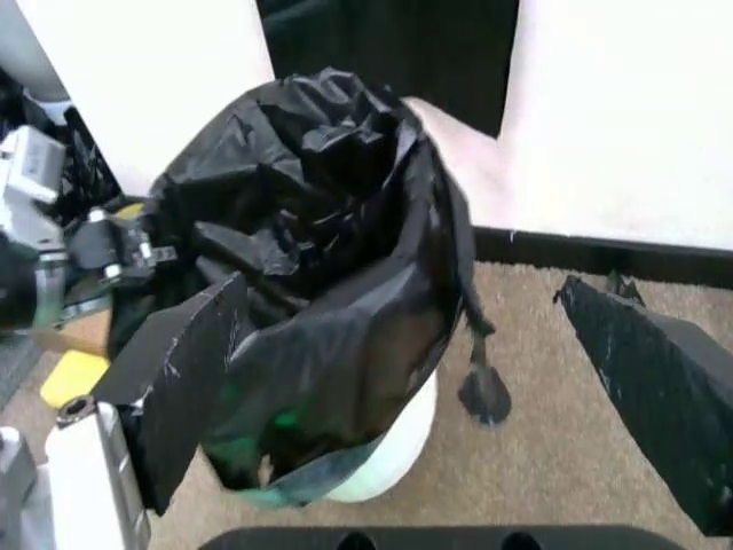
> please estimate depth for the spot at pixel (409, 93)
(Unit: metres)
Around 0.490 metres.
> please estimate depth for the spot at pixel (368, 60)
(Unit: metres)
Around 0.464 metres.
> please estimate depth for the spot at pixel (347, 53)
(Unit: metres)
Around 0.459 metres.
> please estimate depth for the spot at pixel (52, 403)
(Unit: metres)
Around 0.561 metres.
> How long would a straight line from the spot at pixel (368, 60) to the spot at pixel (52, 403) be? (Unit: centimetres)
Straight line: 60.0 centimetres.
